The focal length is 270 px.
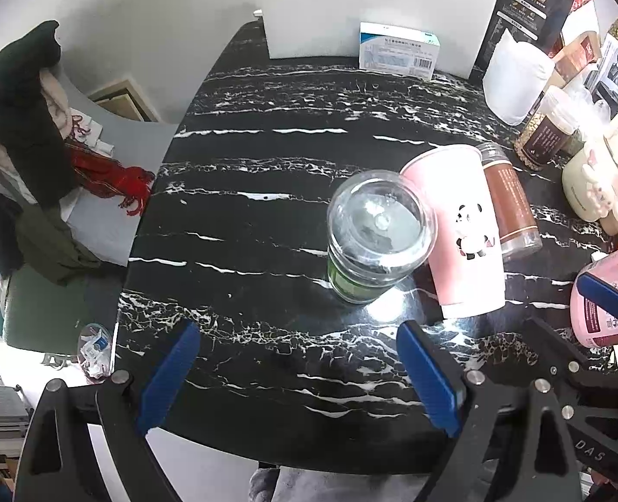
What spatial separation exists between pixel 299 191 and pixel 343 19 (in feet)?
0.97

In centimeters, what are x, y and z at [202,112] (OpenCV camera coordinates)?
(-16.1, -21.1, 34.2)

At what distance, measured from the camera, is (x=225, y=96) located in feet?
1.15

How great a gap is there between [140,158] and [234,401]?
2.599 ft

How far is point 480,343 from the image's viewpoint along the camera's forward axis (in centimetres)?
21.7

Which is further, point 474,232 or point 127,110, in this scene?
point 127,110

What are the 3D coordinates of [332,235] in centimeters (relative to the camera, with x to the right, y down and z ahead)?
(1.1, -0.7, 13.1)

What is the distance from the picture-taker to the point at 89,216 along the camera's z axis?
1.908 ft

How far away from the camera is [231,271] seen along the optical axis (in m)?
0.26

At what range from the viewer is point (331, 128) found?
0.31 m

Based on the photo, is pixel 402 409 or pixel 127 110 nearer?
pixel 402 409

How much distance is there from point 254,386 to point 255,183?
0.705 ft

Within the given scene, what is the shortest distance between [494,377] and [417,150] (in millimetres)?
275

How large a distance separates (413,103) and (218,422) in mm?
458

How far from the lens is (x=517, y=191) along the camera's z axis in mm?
199

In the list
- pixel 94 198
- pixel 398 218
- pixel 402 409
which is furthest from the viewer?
pixel 94 198

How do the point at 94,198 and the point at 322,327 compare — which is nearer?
the point at 322,327

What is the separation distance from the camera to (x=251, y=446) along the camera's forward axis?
20.5 centimetres

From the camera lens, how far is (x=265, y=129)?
31.6cm

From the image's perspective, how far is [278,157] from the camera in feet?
0.98

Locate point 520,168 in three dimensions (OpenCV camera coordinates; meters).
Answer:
(0.300, -0.113, 0.273)

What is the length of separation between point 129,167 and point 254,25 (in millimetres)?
560

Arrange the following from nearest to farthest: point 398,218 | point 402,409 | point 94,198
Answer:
point 398,218
point 402,409
point 94,198
